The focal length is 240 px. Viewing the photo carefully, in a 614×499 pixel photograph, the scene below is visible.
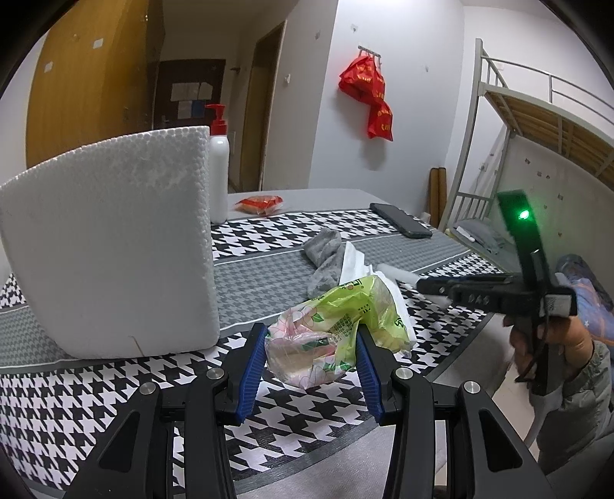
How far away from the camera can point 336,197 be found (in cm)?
58.7

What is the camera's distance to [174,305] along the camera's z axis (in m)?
0.137

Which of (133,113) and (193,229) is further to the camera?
(133,113)

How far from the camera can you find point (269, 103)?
1.753 meters

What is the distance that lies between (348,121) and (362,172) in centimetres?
40.5

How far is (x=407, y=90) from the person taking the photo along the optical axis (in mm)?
1336

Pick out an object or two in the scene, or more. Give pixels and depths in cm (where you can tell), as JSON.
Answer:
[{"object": "bunk bed", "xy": [538, 126]}, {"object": "houndstooth table", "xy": [115, 403]}, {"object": "grey sock", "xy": [322, 253], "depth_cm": 28.2}, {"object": "big white foam block", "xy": [111, 246], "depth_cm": 9.8}]

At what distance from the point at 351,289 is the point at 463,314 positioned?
0.766 ft

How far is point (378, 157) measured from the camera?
158.6 cm

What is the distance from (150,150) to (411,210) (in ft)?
7.755

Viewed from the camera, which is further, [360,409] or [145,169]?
[360,409]

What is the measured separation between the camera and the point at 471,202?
1449 mm

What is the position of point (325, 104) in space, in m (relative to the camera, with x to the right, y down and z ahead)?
(0.101, -0.978, 1.177)

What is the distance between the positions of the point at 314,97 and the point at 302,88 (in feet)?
0.701

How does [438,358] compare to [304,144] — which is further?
[304,144]

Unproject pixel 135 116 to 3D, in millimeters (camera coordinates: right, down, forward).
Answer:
(-1643, -1428, 1431)

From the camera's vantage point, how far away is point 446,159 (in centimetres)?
199.8

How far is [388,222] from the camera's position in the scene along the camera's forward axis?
19.23 inches
